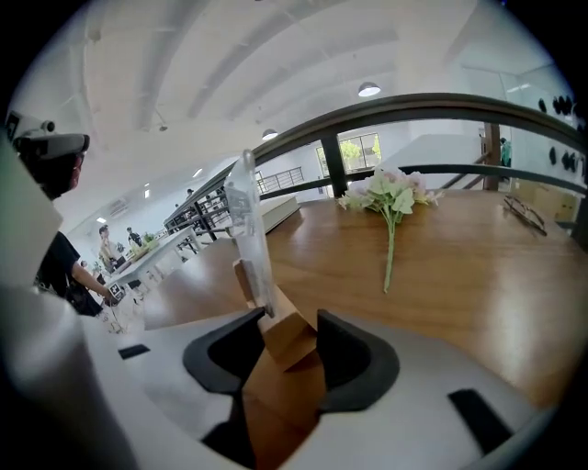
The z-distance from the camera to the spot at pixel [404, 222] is 200 millimetres.
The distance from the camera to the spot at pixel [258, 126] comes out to 4442 millimetres.
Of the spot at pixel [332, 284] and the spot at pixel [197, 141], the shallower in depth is the spot at pixel [332, 284].
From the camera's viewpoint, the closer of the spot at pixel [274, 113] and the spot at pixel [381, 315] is the spot at pixel [381, 315].
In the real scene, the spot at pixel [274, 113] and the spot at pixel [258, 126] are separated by 794 millimetres, point to point.
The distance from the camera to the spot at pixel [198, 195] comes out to 1049 millimetres.
